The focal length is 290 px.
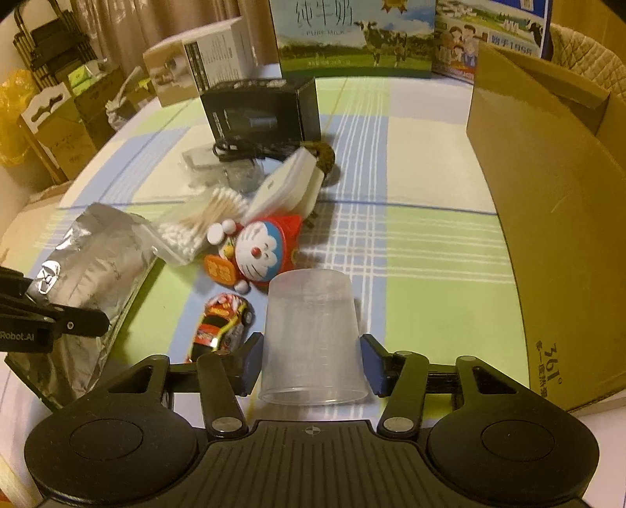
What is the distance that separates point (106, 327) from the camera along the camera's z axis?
0.163m

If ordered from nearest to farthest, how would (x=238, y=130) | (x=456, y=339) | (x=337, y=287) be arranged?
(x=337, y=287) → (x=456, y=339) → (x=238, y=130)

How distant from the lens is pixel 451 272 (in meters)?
0.204

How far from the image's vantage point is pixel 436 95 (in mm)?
382

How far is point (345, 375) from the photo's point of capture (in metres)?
0.121

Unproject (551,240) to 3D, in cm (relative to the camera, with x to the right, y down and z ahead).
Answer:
(14.7, -1.9, 13.6)

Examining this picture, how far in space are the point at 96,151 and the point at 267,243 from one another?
3.779ft

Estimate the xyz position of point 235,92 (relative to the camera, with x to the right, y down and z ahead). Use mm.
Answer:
(-82, -189, 261)

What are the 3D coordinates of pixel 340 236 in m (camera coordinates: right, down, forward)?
(0.022, -0.028, 0.235)

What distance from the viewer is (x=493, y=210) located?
23.5 cm

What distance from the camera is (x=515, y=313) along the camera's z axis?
177mm

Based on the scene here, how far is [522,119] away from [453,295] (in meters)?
0.149

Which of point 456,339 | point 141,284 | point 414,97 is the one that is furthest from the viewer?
point 414,97

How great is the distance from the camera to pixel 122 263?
187mm

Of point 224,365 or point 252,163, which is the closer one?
point 224,365

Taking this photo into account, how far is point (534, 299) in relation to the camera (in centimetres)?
15.6

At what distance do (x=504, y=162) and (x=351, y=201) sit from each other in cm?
14.8

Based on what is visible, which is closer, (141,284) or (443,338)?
(443,338)

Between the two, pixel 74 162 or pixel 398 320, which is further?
pixel 74 162

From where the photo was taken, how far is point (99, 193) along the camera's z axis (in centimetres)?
32.9

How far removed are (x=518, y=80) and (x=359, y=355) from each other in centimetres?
23.0

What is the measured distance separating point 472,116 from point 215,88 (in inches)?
12.03

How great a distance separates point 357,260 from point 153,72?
0.538 meters
